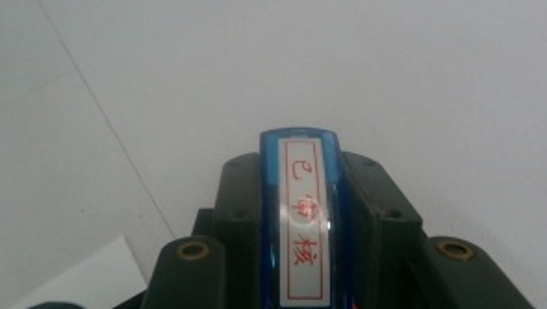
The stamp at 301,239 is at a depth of 8.3 centimetres.
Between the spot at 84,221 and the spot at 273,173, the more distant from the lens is the spot at 84,221.
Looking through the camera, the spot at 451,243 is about 7.3 centimetres away.
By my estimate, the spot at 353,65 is 19.6 centimetres from the camera.
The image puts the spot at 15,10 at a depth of 23.0 centimetres.
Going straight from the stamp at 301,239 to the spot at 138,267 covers 9.7 centimetres.
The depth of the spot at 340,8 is 21.4 centimetres.
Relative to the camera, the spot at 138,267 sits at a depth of 15.6 centimetres.
